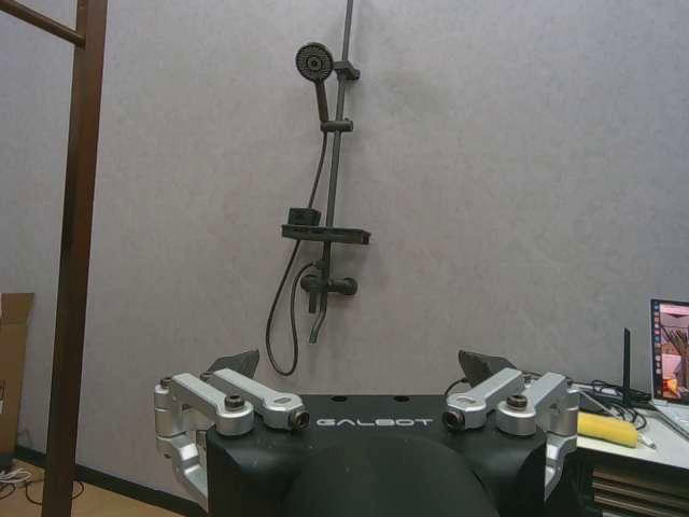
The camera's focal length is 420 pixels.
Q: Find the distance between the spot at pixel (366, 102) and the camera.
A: Depth: 1.42 meters.
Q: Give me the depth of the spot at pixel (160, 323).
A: Close to 1.67 meters.
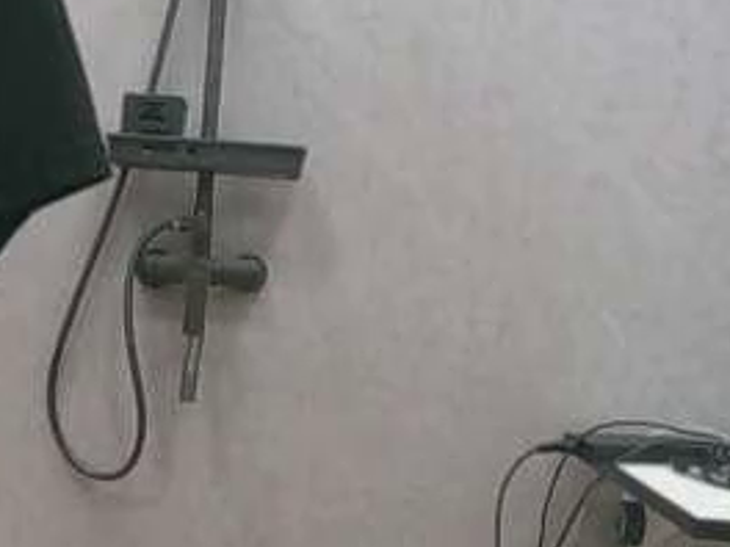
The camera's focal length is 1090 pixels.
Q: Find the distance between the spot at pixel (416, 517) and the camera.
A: Depth: 1.68 meters.
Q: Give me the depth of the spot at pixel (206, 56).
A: Close to 1.62 meters.
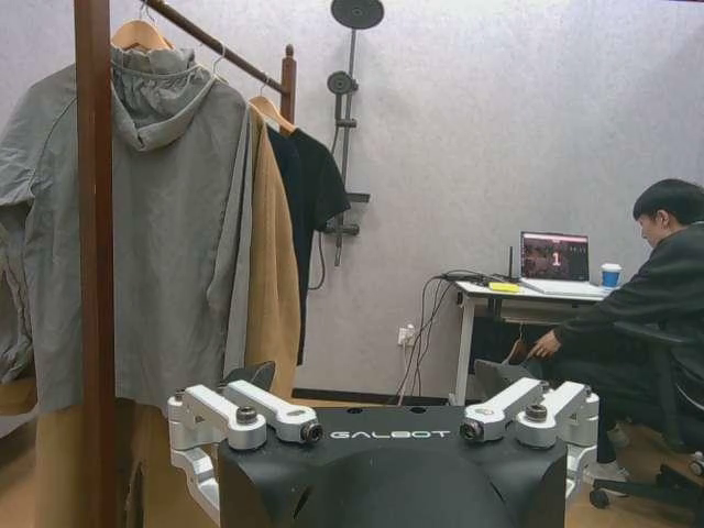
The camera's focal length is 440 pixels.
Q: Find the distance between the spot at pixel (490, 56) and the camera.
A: Depth: 2.17 meters.
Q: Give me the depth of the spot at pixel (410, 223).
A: Close to 2.27 meters.
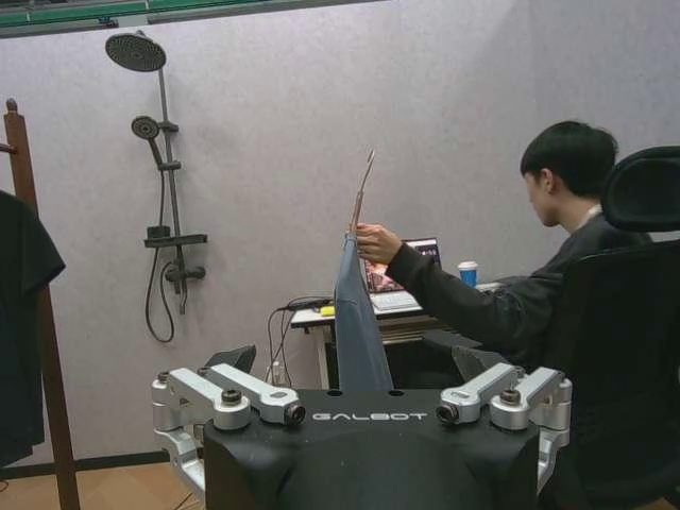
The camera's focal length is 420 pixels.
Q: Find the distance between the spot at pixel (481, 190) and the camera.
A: Depth: 2.06 meters.
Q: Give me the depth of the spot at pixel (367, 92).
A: Close to 2.04 meters.
